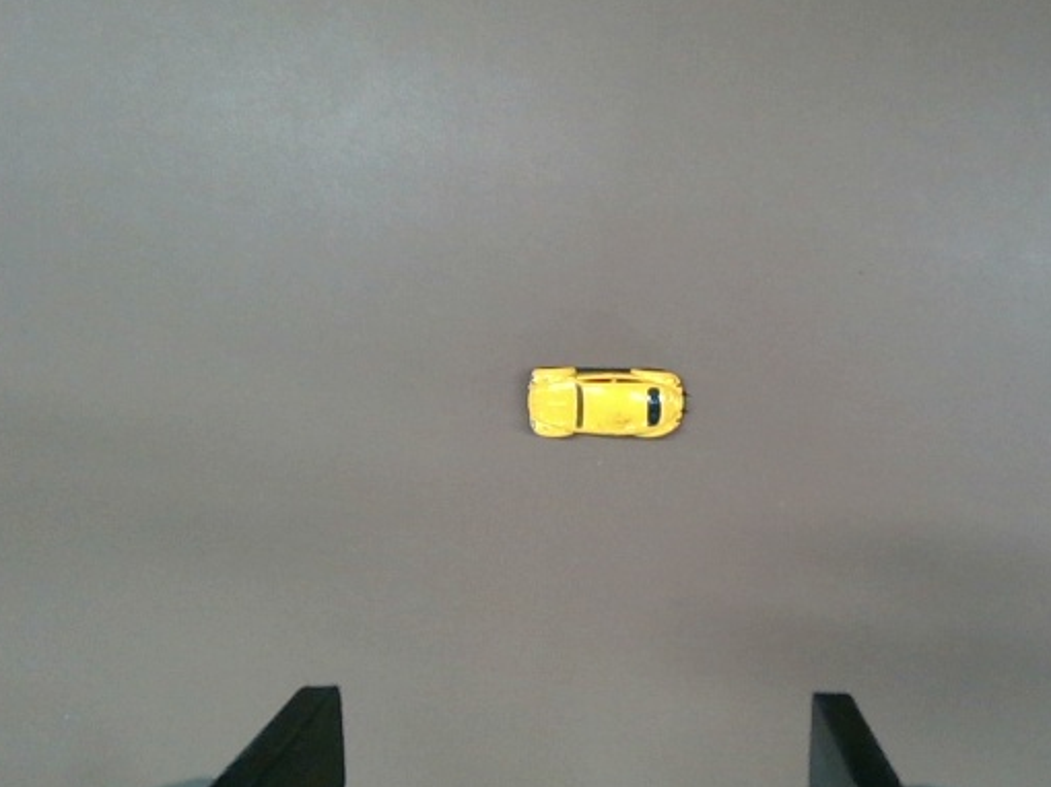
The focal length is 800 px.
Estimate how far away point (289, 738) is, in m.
0.13
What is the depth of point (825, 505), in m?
0.57
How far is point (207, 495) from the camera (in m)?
0.59
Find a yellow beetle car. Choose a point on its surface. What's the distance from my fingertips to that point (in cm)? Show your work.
Where the fingertips would meet: pixel (583, 709), depth ≈ 16.4 cm
Yellow beetle car: pixel (606, 402), depth ≈ 52.8 cm
Forward = object depth - fingertip depth = 52.8 - 16.4 = 36.4 cm
Right of the fingertips ≈ -0.8 cm
Down from the fingertips ≈ -7.1 cm
Straight-line distance = √(forward² + right² + down²) = √(36.4² + (-0.8)² + (-7.1)²) = 37.1 cm
